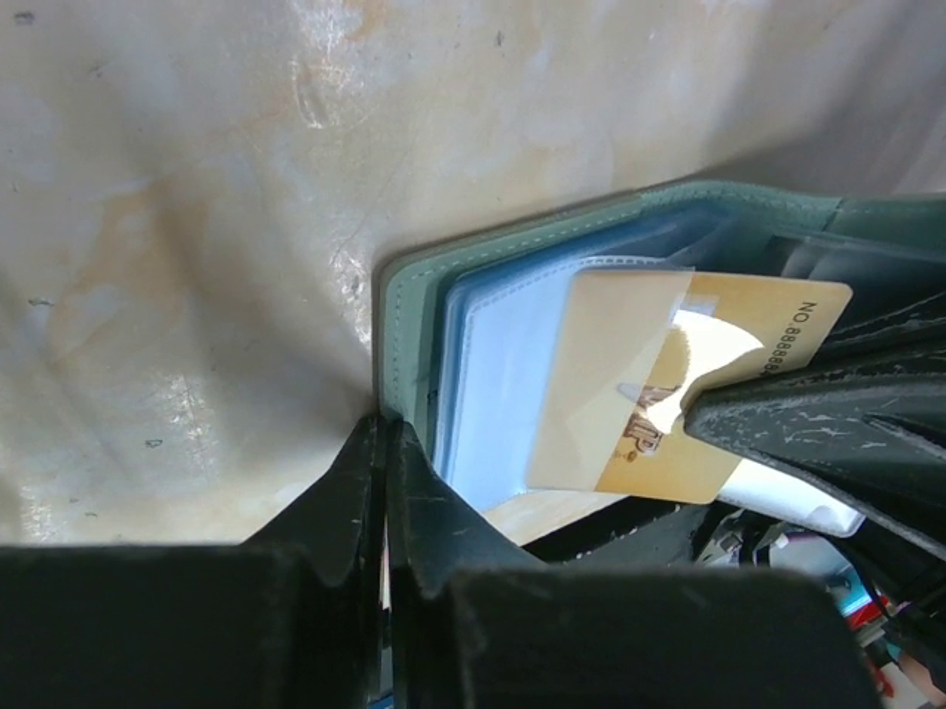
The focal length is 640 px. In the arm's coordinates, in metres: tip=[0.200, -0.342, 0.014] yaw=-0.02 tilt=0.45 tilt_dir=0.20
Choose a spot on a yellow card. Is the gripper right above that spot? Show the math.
Yellow card: at (633, 378)
Where the gripper would land: (376, 427)
Offset right in the image ≈ 0.061 m
Offset up in the image ≈ 0.005 m
Image right, in the arm's axes = (cos(yaw), sin(yaw)) = (cos(-0.02), sin(-0.02)) = (1.000, -0.020)
Image up, in the arm's axes = (-sin(yaw), cos(yaw)) = (0.020, 1.000)
Move = offset right × image right + offset up × image up = 0.061 × (1.000, -0.020) + 0.005 × (0.020, 1.000) = (0.061, 0.004) m
New position = tip + move = (0.200, -0.342) + (0.061, 0.004) = (0.261, -0.338) m
Distance to move = √(0.061² + 0.004²) = 0.061 m
Lined up (within 0.02 m)? 0.061 ≥ 0.02, so no
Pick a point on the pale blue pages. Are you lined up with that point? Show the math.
Pale blue pages: at (494, 384)
Where the gripper would land: (376, 427)
Offset right in the image ≈ 0.025 m
Offset up in the image ≈ 0.011 m
Image right, in the arm's axes = (cos(yaw), sin(yaw)) = (cos(-0.02), sin(-0.02)) = (1.000, -0.020)
Image up, in the arm's axes = (-sin(yaw), cos(yaw)) = (0.020, 1.000)
Move = offset right × image right + offset up × image up = 0.025 × (1.000, -0.020) + 0.011 × (0.020, 1.000) = (0.025, 0.010) m
New position = tip + move = (0.200, -0.342) + (0.025, 0.010) = (0.225, -0.332) m
Distance to move = √(0.025² + 0.010²) = 0.027 m
Lined up (within 0.02 m)? 0.027 ≥ 0.02, so no
